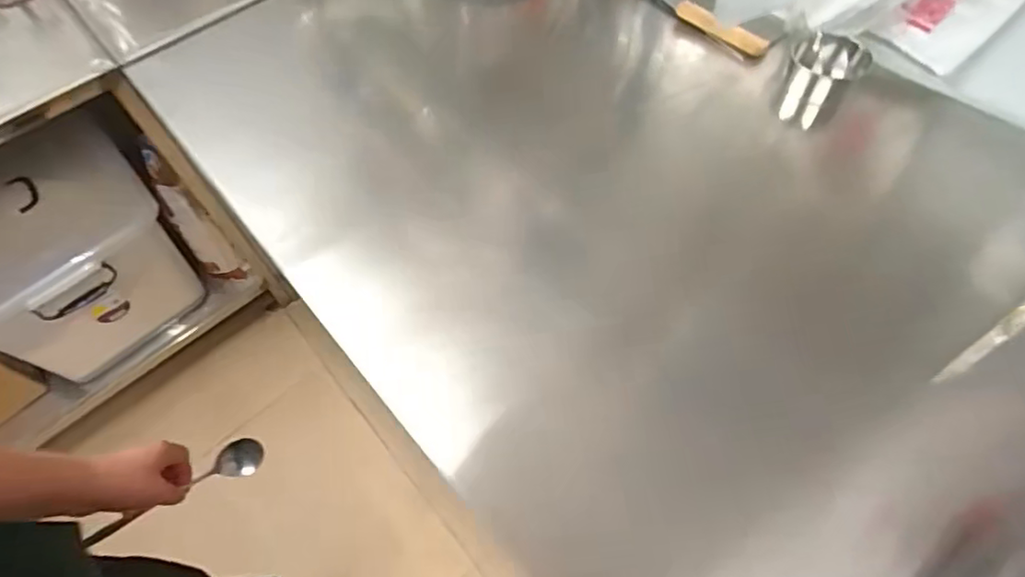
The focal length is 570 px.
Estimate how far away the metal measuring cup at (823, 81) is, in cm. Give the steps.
Opposite edges: (847, 36), (781, 121)
True size: about 14.7 cm
Size in pixels = sqrt((847 - 781)^2 + (121 - 36)^2) = 108 px
Distance from the camera = focal length * true size / size in pixels = 570 * 14.7 / 108 = 77.6 cm
